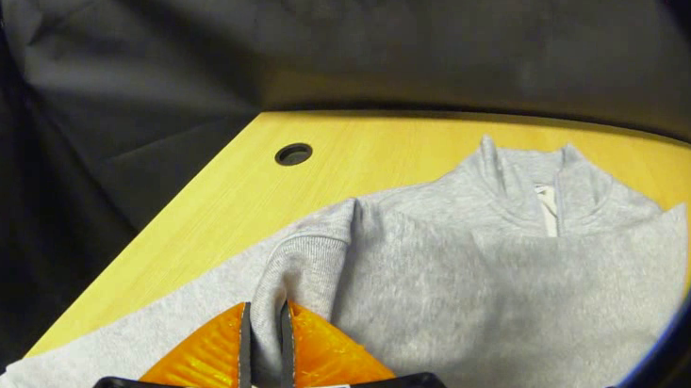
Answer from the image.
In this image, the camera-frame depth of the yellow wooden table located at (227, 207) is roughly 340 mm.
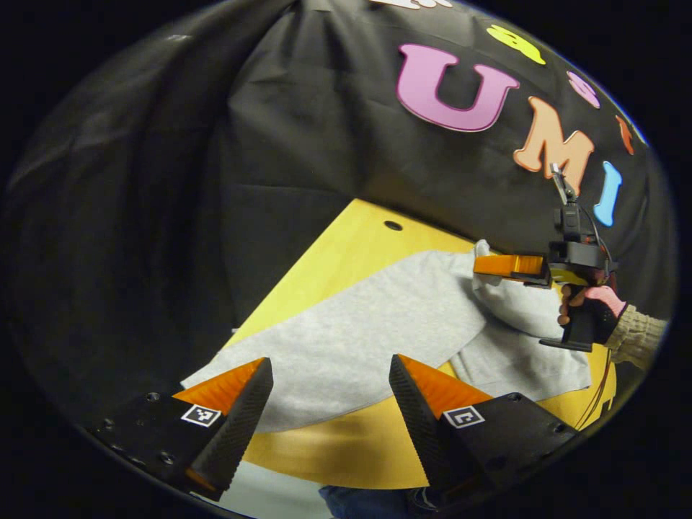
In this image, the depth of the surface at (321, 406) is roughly 159 mm.
